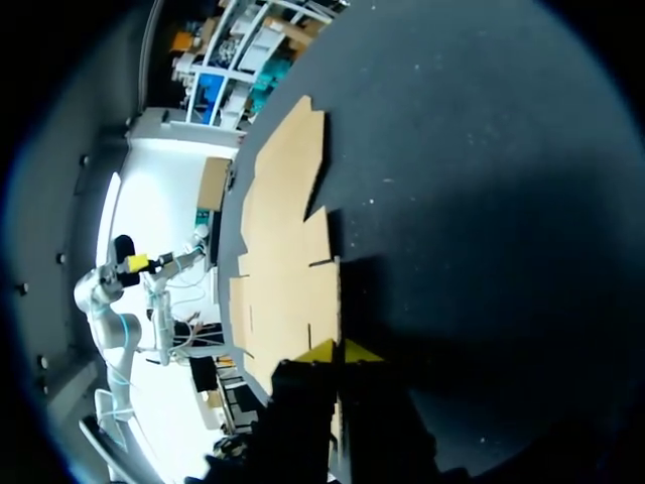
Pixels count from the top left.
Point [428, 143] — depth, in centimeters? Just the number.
9
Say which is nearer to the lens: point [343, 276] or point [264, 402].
point [343, 276]
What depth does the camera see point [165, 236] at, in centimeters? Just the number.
235
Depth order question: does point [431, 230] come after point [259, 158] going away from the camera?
no
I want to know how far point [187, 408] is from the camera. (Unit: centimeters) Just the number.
201
